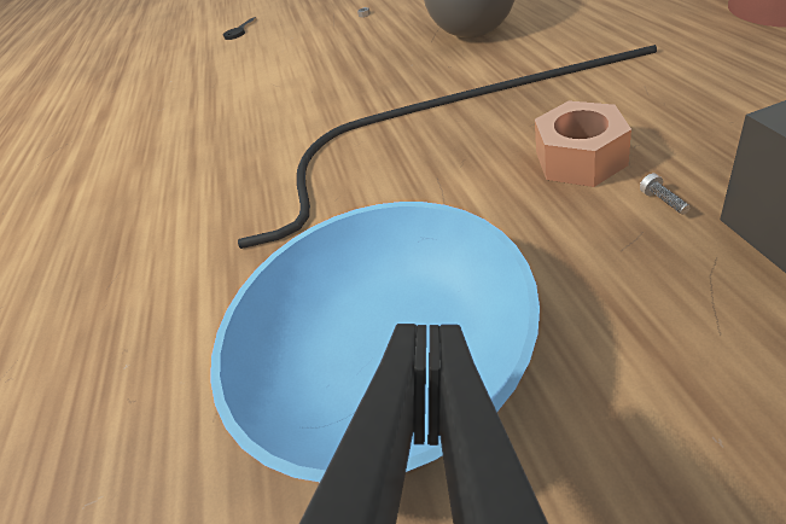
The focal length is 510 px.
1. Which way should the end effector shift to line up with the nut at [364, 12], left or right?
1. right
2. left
2.
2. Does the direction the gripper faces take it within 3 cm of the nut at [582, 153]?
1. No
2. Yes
1.
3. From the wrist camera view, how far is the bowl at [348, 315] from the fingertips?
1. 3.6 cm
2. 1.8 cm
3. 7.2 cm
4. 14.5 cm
3.
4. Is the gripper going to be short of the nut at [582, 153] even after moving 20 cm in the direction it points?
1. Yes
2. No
2.
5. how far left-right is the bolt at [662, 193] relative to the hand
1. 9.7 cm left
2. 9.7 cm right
2.
